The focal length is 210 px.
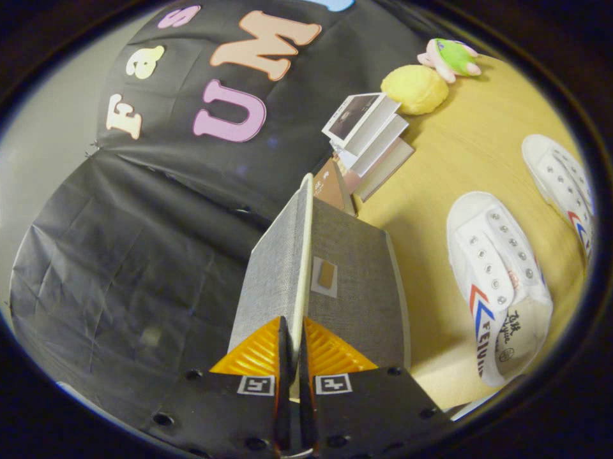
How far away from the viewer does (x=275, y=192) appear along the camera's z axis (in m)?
1.039

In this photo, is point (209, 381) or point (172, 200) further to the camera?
point (172, 200)

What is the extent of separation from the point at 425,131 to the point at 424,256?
11.70 inches

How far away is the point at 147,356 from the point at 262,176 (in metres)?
1.040

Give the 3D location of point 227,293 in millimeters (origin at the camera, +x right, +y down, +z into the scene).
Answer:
(-333, 310, 800)

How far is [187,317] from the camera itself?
2.128 ft

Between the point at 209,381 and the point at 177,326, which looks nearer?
the point at 209,381

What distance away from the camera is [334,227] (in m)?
0.238

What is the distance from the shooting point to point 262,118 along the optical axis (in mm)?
733

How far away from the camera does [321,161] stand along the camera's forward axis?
2.898ft

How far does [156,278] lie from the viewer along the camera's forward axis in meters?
0.665

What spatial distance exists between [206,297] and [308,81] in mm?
1049

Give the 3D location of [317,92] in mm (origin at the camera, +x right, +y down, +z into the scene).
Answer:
(53, -595, 625)

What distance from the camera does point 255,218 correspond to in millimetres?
1098

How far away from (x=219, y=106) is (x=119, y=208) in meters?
0.721

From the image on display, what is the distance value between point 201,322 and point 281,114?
99.8cm

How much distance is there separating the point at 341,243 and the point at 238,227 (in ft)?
2.840

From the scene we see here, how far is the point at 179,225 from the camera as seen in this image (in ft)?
2.818

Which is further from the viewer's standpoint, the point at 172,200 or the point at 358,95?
the point at 172,200

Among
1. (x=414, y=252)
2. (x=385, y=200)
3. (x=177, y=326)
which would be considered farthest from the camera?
(x=177, y=326)

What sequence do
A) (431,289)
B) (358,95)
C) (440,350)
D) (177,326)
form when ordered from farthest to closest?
(177,326)
(358,95)
(431,289)
(440,350)

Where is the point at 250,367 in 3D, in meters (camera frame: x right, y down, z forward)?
(-0.025, 0.073, 0.074)

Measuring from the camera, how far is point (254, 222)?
1075 mm
